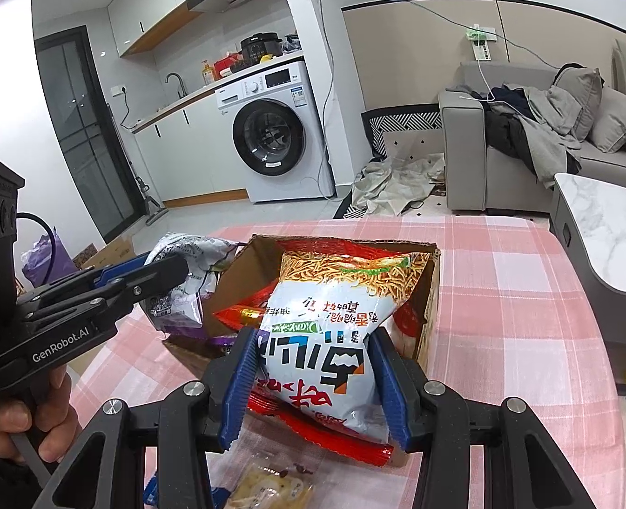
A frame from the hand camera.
Operator: how far away is the spot at x=534, y=406 from the camera in this shot
(Unit: cm) Roughly is fine. Answer in JSON.
Robot: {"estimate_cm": 16}
Operator: how far away is the spot at x=508, y=126 from the camera in this shot
(Unit: cm) Roughly is fine. Answer in JSON.
Robot: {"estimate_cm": 103}
Operator: how far away is the spot at x=284, y=115 from the camera in this shot
(Unit: cm) Roughly is fine. Answer in JSON.
Robot: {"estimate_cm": 161}
